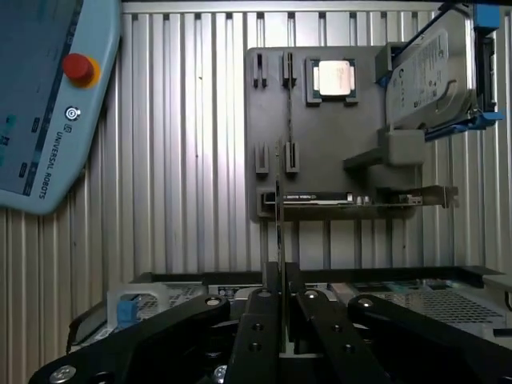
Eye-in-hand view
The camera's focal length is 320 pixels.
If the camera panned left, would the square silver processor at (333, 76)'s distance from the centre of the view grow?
yes
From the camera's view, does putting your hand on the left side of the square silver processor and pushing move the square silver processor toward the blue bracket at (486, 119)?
yes
